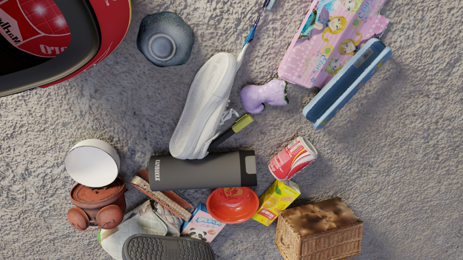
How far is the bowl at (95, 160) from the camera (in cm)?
74.4
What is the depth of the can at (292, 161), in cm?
76.5
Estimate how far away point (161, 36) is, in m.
0.593
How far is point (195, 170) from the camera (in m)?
0.720
